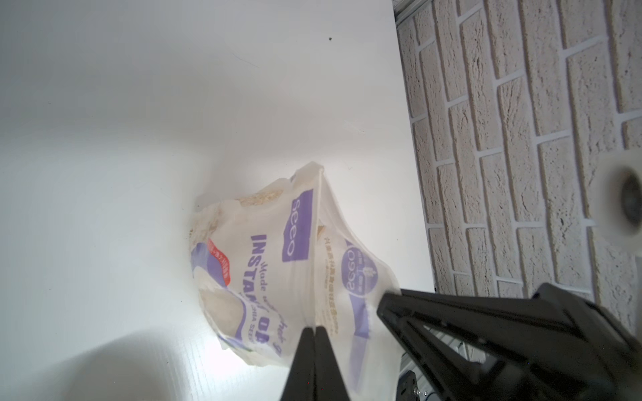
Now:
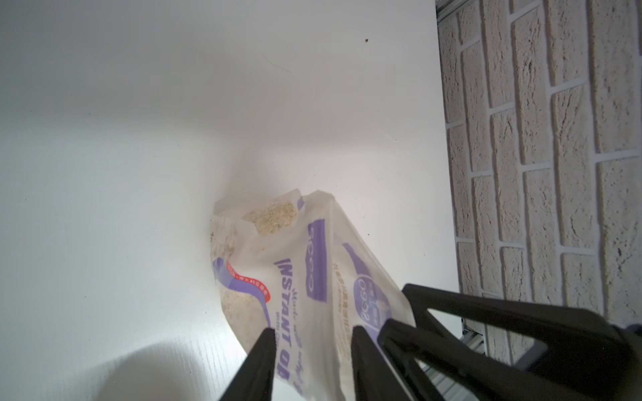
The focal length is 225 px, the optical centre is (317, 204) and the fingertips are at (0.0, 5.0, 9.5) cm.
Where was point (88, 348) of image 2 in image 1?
[56, 342]
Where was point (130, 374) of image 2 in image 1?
[101, 366]
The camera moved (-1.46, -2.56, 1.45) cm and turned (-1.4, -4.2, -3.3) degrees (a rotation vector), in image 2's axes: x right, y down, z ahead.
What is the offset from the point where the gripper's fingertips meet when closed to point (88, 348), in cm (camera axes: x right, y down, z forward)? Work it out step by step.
Same point in image 1: (56, 342)
Lens distortion: small
With the camera's turn undone = (56, 342) rotated by (1.4, 4.2, 3.3) degrees = (88, 311)
Parallax in y = 311 - 348 = -37 px
Pixels from centre = 311 - 204 = 107 px
Depth = (focal length × move down - pixels from centre × move ahead) / parallax = (225 × (-2.56) - 107 × 1.45) / (-37) = (-576 - 155.15) / (-37) = -731.15 / (-37) = 19.8 cm
Right of the camera ≈ -20.2 cm
Down from the camera ≈ 11.9 cm
Offset = (right, down, depth) - fingertips = (-20.2, 11.9, 19.8) - (0.0, 5.0, 9.5) = (-20.2, 6.9, 10.3) cm
Would closing now pinch that exact spot? no
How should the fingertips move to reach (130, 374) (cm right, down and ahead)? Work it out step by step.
Same point in image 1: (101, 366)
Lens distortion: small
With the camera's turn undone = (101, 366) rotated by (1.4, 4.2, 3.3) degrees = (126, 337)
Parallax in y = 337 - 374 = -37 px
Pixels from centre = 337 - 204 = 133 px
Depth = (focal length × move down - pixels from centre × move ahead) / parallax = (225 × (-2.56) - 133 × 1.45) / (-37) = (-576 - 192.85) / (-37) = -768.85 / (-37) = 20.8 cm
Right of the camera ≈ -17.3 cm
Down from the camera ≈ 14.7 cm
Offset = (right, down, depth) - fingertips = (-17.3, 14.7, 20.8) - (0.0, 5.0, 9.5) = (-17.3, 9.7, 11.3) cm
Would closing now pinch that exact spot? no
